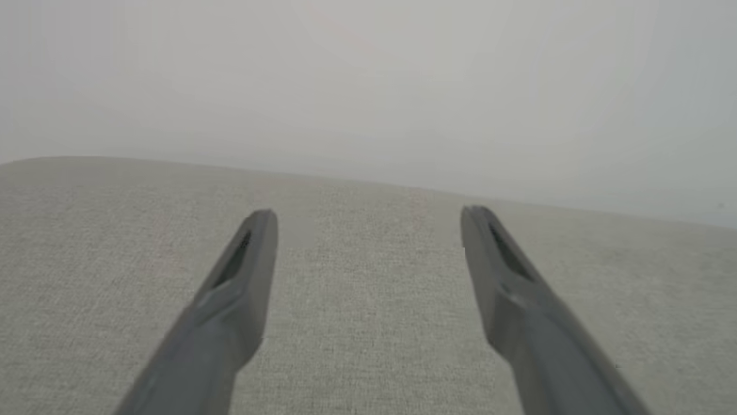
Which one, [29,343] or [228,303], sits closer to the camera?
[228,303]

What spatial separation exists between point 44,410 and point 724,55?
75.9 centimetres

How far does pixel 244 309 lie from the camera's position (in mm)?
85

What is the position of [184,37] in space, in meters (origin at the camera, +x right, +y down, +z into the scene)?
(-0.211, -0.195, 0.514)

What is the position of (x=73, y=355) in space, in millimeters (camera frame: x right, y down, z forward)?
(-152, 76, 250)

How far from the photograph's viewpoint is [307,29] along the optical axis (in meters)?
0.518

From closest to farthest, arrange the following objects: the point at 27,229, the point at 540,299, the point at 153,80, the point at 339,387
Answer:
the point at 540,299
the point at 339,387
the point at 27,229
the point at 153,80

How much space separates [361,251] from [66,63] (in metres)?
0.432

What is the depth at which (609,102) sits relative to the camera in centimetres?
59.5

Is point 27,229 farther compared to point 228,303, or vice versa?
point 27,229

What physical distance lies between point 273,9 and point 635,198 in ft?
1.858

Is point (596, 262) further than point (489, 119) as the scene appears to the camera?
No

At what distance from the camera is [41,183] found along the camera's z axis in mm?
400

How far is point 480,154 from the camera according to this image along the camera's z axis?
0.620 metres

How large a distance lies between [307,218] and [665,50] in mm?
506

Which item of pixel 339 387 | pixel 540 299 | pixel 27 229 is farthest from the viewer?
pixel 27 229

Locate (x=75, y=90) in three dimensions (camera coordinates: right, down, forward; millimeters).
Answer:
(-346, -138, 537)

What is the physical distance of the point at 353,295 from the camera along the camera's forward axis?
0.307 metres

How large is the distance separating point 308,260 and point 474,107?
13.72 inches

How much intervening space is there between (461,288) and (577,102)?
1.278 feet

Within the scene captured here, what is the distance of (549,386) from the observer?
70 millimetres

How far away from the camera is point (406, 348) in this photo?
276mm

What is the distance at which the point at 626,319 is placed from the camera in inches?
12.53
